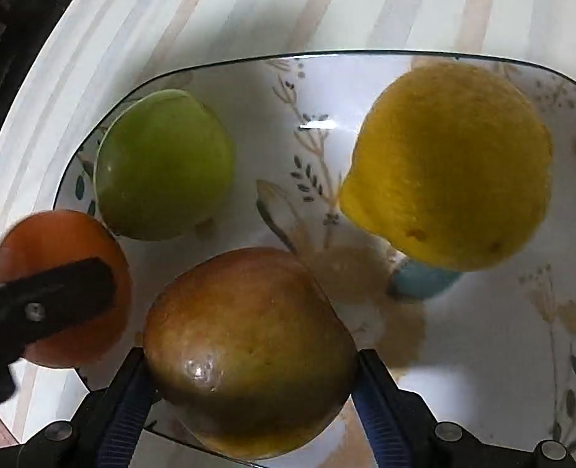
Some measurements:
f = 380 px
What's the camera's distance to the floral plate at (472, 351) (inches)? Number only.
4.9
